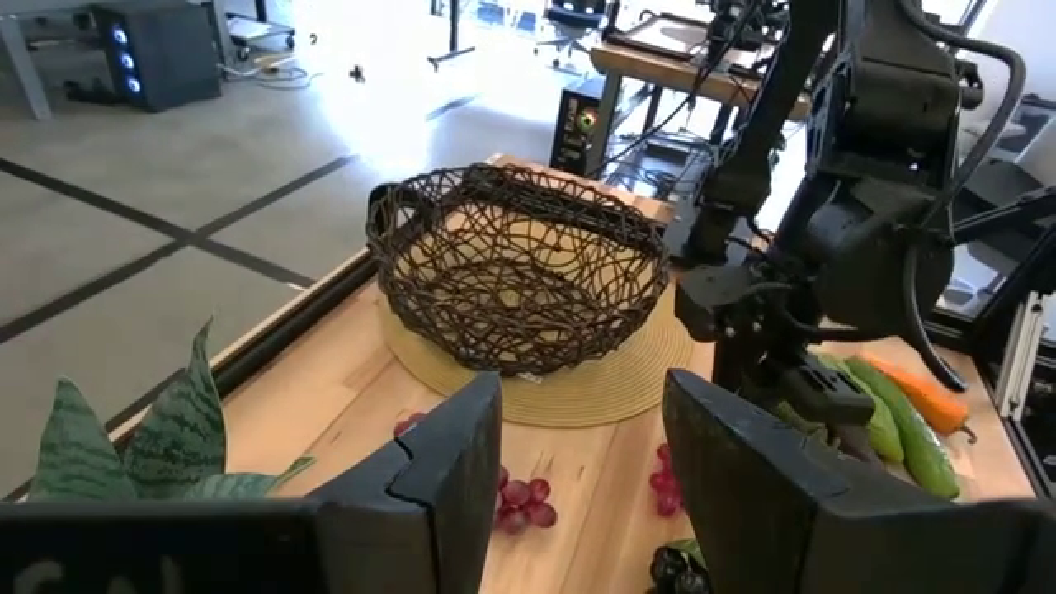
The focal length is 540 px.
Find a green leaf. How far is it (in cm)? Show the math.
Position in the image: (177, 447)
Edge pixels: (159, 397), (225, 438)
Span in the image = √((225 - 159)² + (438 - 397)²) = 78 px
Real span ≈ 3.4 cm
Distance from the camera = focal length · real span / span in the image = 540 · 3.4 / 78 = 23.5 cm
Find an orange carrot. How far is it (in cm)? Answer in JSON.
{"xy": [944, 411], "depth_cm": 55.7}
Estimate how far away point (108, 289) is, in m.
1.738
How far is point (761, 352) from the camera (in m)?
0.385
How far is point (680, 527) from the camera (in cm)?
43.0
